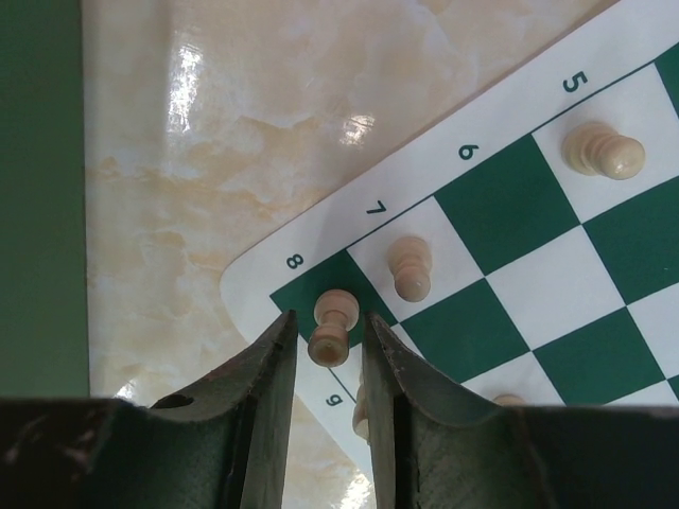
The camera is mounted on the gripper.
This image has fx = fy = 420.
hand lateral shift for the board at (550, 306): 8.3 cm right.
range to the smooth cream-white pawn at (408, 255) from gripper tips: 3.5 cm.
